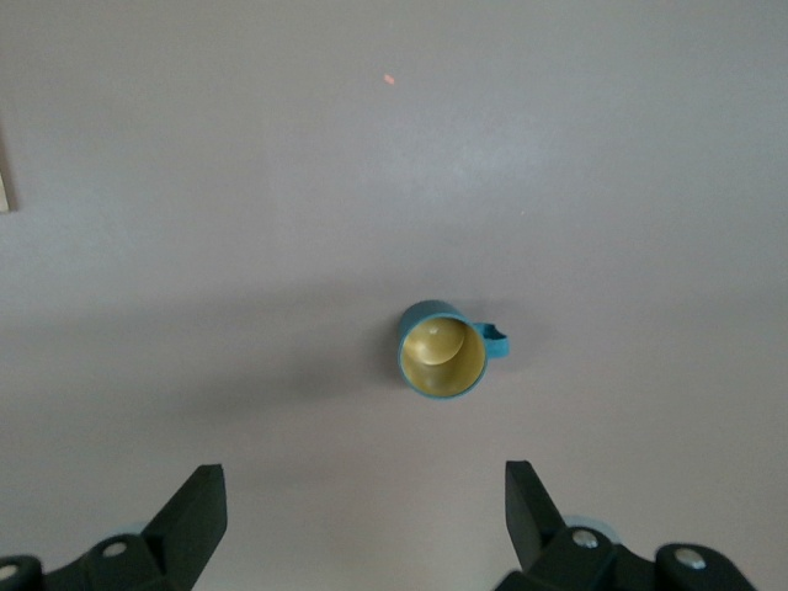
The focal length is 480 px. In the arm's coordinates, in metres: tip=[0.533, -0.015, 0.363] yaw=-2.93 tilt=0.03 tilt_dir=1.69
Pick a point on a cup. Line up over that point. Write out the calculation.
Cup: at (442, 351)
Where the gripper would land: (384, 304)
Error right in the picture ~ 0.063 m
Error up in the picture ~ -0.053 m
Picture right, in the arm's axes = (cos(yaw), sin(yaw)) = (cos(-2.93), sin(-2.93)) = (-0.978, -0.210)
Picture up, in the arm's axes = (-sin(yaw), cos(yaw)) = (0.210, -0.978)
Move = error right * picture right + error up * picture up = 0.063 * (-0.978, -0.210) + (-0.053) * (0.210, -0.978) = (-0.073, 0.039) m
Target = tip + move = (0.533, -0.015) + (-0.073, 0.039) = (0.460, 0.024) m
Distance to move = sqrt((-0.073)**2 + 0.039**2) = 0.083 m
Lined up before the move (within 0.02 m)? 0.083 >= 0.02, so no
